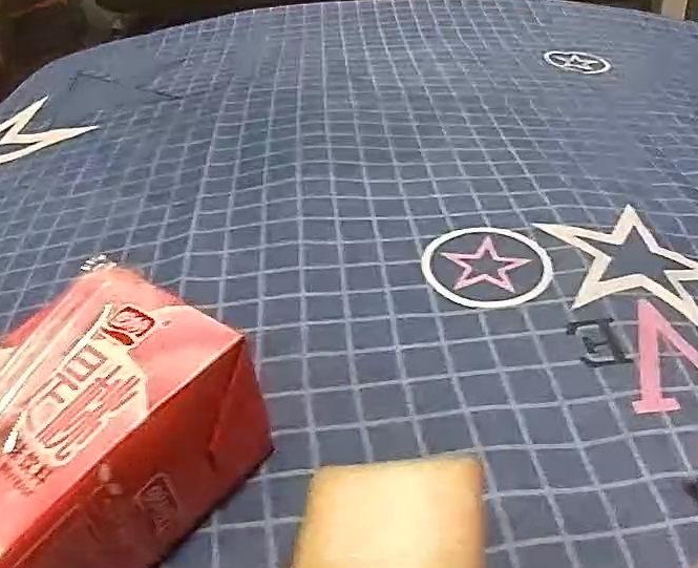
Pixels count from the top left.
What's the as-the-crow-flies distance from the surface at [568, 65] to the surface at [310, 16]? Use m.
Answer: Approximately 0.193 meters.
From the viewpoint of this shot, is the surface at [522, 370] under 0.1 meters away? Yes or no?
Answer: no
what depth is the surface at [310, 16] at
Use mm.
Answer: Around 454 millimeters.
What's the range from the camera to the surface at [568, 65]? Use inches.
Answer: 14.5 inches, roughly.
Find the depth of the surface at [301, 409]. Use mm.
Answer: Its depth is about 159 millimeters.
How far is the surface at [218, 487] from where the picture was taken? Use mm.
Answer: Depth: 135 millimeters.
